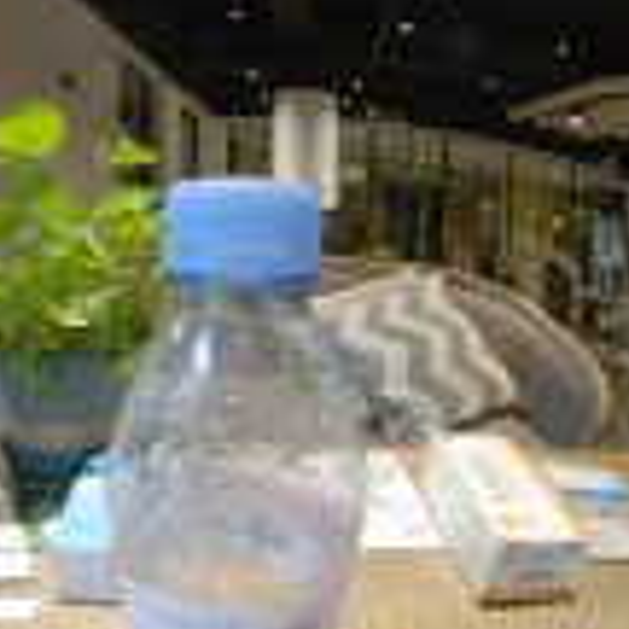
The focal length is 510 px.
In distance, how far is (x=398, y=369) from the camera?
44.63 inches

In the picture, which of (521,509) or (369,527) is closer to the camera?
(521,509)

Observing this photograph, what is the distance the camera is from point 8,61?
1.67 metres

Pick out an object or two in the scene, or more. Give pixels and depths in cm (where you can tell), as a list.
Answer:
- leafy potted plant (32, 270): 30.5 cm
- striped cushion (451, 346): 119.5 cm
- light blue cap (247, 224)
- clear plastic water bottle (241, 492)

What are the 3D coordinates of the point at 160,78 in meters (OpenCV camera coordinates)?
(-1.278, -2.262, 4.189)

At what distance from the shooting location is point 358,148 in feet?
19.60

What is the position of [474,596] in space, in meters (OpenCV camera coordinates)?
(0.108, 0.168, 0.274)

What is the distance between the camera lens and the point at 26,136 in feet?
0.95

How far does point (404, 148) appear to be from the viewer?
602.3 cm

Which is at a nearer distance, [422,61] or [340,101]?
[422,61]

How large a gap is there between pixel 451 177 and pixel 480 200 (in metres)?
0.46

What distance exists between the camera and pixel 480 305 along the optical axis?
1392 mm

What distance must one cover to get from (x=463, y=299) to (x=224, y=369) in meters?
1.40

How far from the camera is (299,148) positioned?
5047 millimetres

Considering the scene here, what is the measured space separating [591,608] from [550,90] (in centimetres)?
549.3

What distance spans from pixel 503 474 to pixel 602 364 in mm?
2977

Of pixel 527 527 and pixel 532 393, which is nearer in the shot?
pixel 527 527

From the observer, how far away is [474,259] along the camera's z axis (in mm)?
6203
